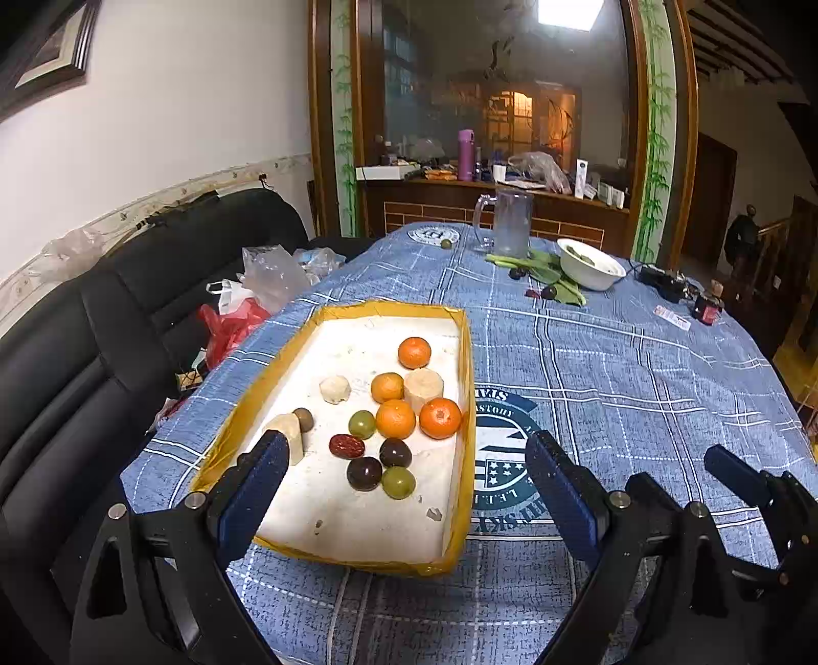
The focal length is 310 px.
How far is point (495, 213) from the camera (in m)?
0.576
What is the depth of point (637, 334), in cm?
37.1
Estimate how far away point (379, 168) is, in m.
1.196
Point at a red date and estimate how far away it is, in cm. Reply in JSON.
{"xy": [346, 445], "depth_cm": 24.2}
